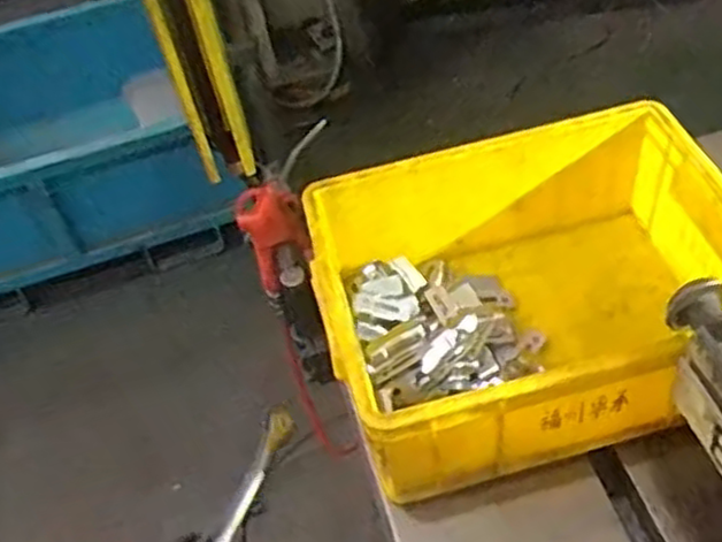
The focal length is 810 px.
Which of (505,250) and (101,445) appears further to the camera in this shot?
(101,445)

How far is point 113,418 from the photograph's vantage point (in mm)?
1968

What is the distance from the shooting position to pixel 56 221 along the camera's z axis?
2056mm

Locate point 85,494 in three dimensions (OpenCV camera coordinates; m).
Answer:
(-0.654, 0.530, 1.949)

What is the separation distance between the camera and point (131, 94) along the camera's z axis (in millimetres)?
2476

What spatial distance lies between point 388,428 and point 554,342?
0.231 metres

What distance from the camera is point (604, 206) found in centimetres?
80.1

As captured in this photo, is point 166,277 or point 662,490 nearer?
point 662,490

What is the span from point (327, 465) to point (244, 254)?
2.248ft

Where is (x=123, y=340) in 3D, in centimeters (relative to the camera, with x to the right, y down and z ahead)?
(-57.0, 16.6, 196.9)

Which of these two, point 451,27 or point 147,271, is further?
point 451,27

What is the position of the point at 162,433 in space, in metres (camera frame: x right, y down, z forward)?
(-0.465, 0.381, 1.921)

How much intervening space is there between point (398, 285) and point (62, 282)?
177.5cm

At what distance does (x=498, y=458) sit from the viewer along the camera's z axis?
0.633m

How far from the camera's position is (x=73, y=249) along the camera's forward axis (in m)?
2.116

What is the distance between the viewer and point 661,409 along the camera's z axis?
0.642 m

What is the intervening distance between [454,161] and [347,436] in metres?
1.251

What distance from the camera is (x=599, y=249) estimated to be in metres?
0.779

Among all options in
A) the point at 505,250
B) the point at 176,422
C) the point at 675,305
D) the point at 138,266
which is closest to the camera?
the point at 675,305

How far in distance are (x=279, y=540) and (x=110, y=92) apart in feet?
4.566

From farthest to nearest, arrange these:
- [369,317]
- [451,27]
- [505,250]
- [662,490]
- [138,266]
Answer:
[451,27], [138,266], [505,250], [369,317], [662,490]

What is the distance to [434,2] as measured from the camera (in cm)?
280.2

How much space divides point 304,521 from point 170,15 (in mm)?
1399
